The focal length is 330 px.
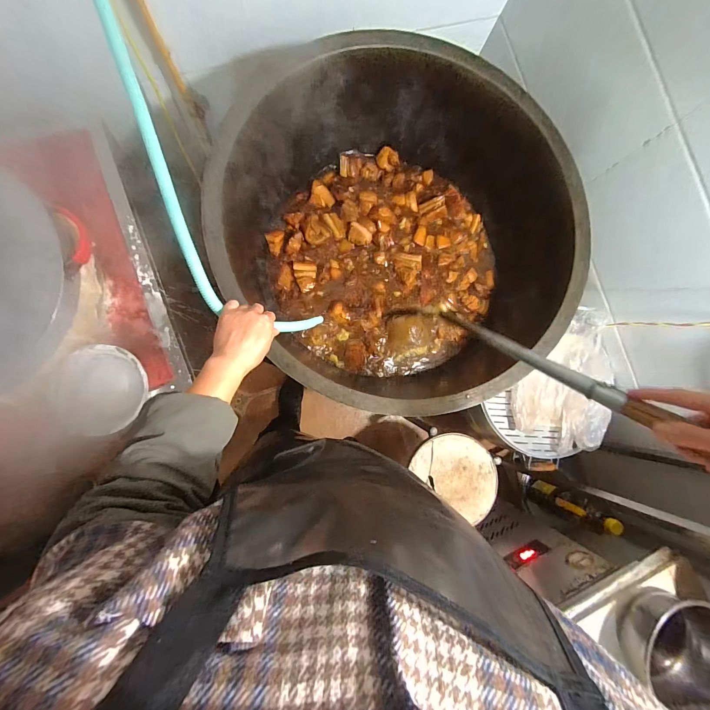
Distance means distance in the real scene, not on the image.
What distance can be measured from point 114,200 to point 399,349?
2.405ft

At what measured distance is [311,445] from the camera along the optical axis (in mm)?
461

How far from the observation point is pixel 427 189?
961 millimetres

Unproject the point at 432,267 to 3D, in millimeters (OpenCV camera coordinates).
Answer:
(214, -243, 924)

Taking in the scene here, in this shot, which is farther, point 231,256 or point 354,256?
point 354,256

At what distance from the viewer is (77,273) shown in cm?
61.7

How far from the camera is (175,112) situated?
3.185 feet

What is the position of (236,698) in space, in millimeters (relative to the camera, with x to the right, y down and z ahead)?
(-53, 153, 149)

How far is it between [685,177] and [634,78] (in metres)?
0.27

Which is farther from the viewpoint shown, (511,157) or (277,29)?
(277,29)

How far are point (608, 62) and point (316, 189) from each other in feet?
2.56

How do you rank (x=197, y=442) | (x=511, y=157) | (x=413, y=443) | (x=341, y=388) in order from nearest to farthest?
(x=197, y=442) → (x=341, y=388) → (x=511, y=157) → (x=413, y=443)

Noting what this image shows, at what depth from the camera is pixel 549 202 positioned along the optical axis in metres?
0.76

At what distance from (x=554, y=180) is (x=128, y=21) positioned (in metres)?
1.02

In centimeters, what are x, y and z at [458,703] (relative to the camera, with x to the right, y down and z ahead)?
(5.2, 17.5, 16.7)

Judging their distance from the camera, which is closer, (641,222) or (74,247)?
(74,247)

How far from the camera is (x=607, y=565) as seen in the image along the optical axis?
0.77m

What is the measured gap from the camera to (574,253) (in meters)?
0.73

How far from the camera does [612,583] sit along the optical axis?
2.301 ft

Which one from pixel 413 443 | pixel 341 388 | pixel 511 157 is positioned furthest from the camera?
pixel 413 443

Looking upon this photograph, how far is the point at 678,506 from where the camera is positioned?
41.06 inches

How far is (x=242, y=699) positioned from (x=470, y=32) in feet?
4.90

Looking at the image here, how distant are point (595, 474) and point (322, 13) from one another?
1.77 m
